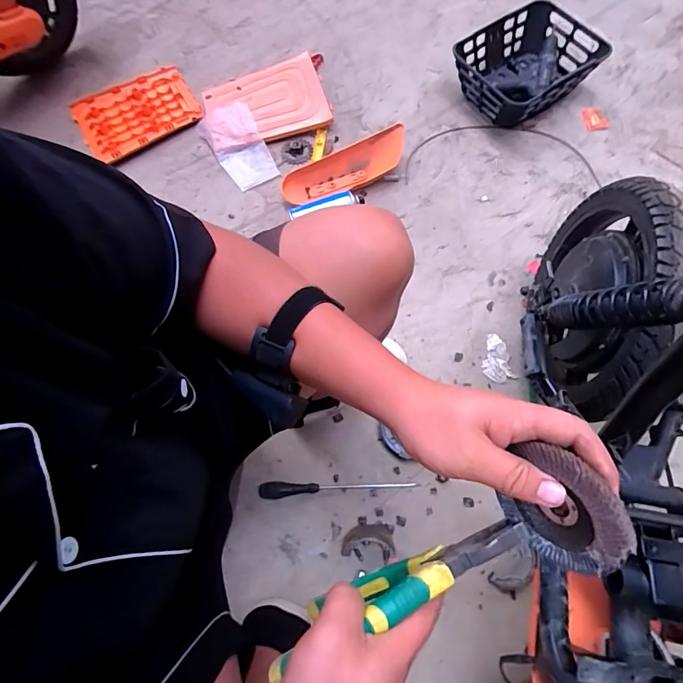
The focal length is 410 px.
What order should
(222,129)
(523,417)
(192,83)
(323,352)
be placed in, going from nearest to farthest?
(523,417)
(323,352)
(222,129)
(192,83)

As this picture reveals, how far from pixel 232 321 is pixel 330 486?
577mm

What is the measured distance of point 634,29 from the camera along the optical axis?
129.3 cm

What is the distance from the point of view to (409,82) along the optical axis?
1211 mm

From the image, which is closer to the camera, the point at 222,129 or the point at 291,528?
the point at 291,528

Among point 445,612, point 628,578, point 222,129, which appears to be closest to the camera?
point 628,578

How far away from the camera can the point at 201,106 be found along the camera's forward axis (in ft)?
3.91

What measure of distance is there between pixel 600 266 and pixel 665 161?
708 millimetres

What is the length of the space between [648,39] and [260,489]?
1.72 meters

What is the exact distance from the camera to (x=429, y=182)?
1079 millimetres

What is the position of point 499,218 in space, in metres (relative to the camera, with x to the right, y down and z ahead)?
(0.404, -0.315, 1.045)

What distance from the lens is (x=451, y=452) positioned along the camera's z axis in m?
0.27

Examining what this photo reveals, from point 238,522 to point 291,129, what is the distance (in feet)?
3.28

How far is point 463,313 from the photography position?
95.0cm

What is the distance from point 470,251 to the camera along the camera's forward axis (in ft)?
3.31

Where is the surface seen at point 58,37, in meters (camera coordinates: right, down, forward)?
(-0.829, -0.891, 1.199)

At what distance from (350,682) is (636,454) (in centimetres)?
50.7

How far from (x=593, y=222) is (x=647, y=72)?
2.901 ft

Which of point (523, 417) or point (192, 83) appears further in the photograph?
point (192, 83)

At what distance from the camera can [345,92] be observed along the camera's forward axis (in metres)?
1.22

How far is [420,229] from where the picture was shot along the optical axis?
3.421 feet

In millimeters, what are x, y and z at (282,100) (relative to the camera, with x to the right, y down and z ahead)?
(-166, -674, 1143)

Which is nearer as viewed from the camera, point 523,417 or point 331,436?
point 523,417
